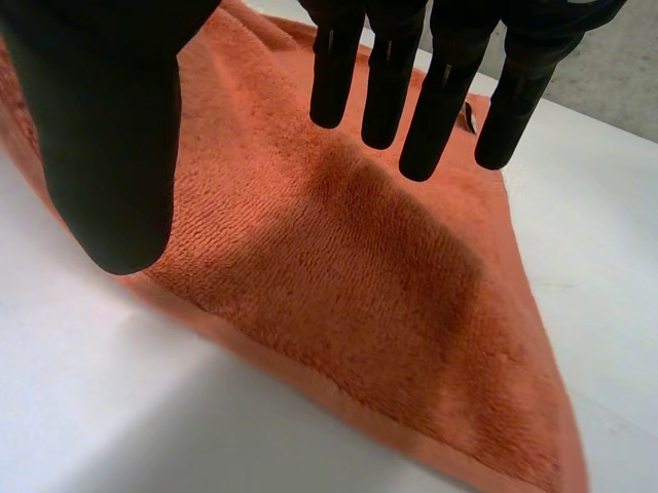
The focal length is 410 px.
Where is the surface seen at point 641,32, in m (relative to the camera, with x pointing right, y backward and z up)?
(0.393, -0.501, 0.263)

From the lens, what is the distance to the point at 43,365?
0.395 ft

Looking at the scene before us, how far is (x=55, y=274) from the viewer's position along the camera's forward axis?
0.139 meters

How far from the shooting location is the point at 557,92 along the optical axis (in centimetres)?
57.3

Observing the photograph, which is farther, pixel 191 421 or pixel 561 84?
pixel 561 84

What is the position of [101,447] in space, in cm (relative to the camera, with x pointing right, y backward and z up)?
(-6.2, -11.1, -5.7)

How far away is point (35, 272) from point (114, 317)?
3.3 cm

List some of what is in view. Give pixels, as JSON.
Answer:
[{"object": "towel", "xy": [350, 267]}]

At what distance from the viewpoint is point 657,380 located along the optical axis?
0.547ft

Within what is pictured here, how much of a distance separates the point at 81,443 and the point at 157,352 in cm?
3.1

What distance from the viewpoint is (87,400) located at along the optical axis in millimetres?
117

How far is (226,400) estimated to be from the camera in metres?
0.125

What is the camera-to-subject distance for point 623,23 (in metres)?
0.506

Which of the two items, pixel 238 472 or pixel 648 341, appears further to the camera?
pixel 648 341

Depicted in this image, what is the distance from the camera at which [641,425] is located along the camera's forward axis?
15.0cm

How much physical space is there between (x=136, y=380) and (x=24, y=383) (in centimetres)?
3.0

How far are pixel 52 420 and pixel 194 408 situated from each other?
0.125 ft

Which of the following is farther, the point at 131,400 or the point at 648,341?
the point at 648,341
